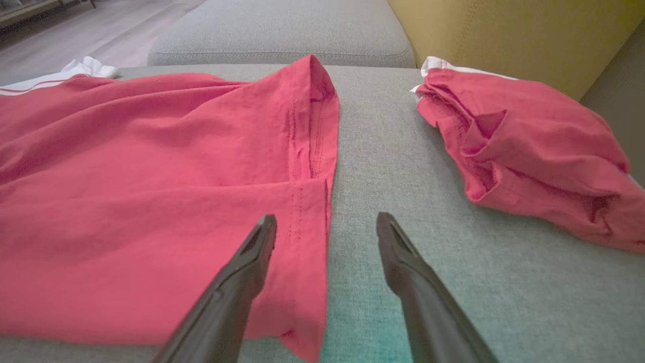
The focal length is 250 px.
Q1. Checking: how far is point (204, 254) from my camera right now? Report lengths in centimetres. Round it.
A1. Roughly 12 centimetres.

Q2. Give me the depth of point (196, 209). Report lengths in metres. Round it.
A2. Roughly 0.13 metres.

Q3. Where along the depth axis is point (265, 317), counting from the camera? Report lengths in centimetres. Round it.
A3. Roughly 11 centimetres.

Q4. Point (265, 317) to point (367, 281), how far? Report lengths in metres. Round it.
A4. Roughly 0.05 metres.

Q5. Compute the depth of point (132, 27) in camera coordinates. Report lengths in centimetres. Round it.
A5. Roughly 162 centimetres.

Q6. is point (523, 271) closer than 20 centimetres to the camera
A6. Yep.

